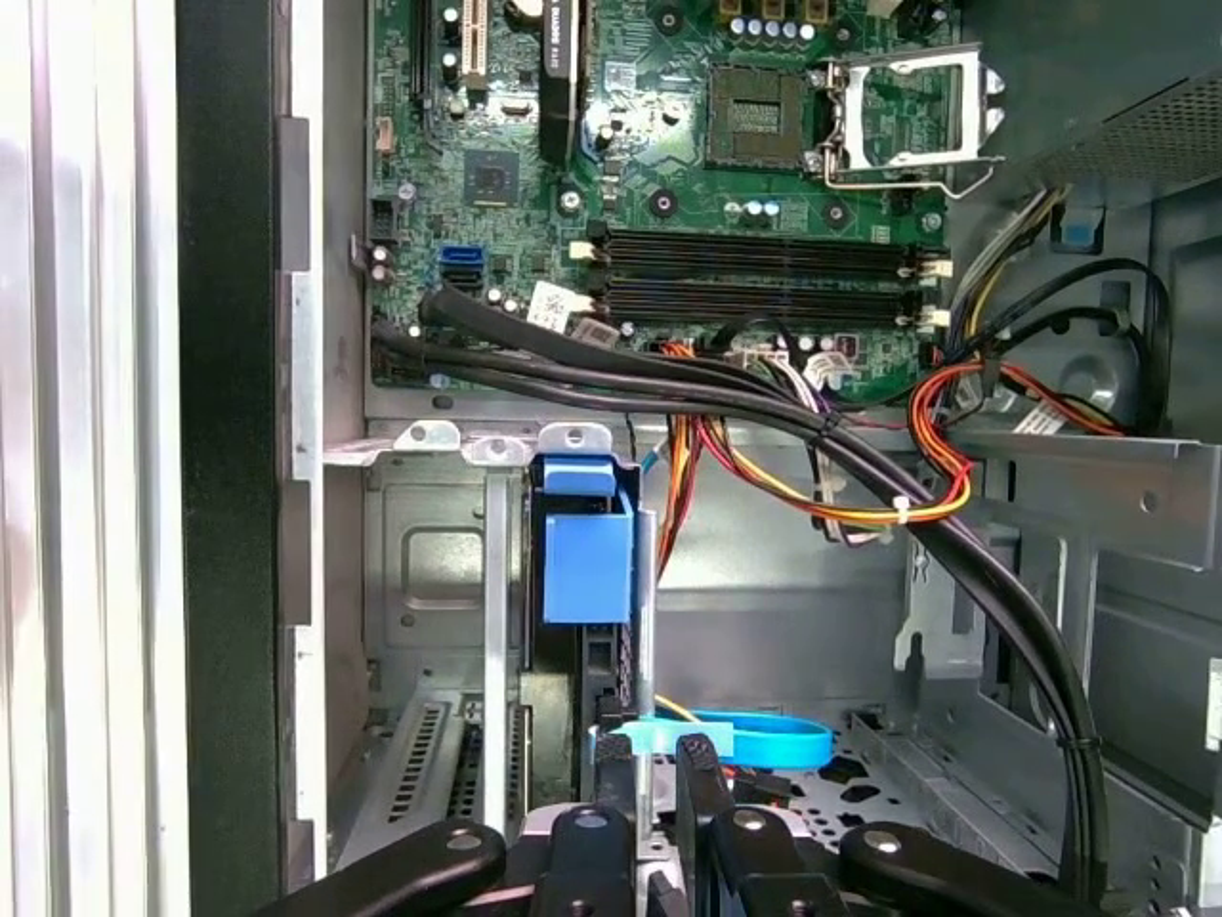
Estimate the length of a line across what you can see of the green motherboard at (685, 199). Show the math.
Actual size ~ 24.1 cm
Edges: (371, 199), (942, 199)
Size in pixels = 942 - 371 = 571 px
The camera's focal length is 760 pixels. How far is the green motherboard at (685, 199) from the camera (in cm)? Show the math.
Distance = focal length * actual size / size in pixels = 760 * 24.1 / 571 = 32.1 cm
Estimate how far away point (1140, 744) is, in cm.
27.8
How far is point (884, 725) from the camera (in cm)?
35.4
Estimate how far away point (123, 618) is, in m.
0.320
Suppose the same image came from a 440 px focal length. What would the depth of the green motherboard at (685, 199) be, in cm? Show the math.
Distance = focal length * actual size / size in pixels = 440 * 24.1 / 571 = 18.6 cm
